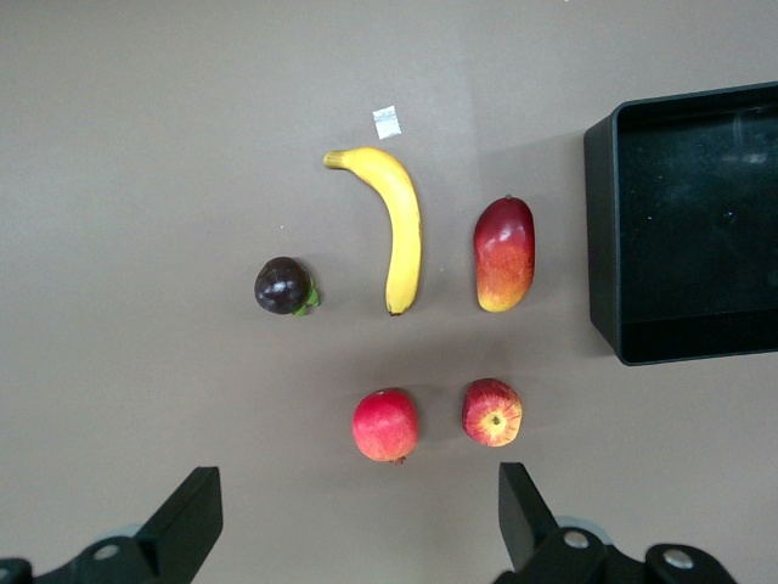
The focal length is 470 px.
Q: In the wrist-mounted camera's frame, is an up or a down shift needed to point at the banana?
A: up
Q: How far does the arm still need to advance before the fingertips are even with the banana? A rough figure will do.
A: 33 centimetres
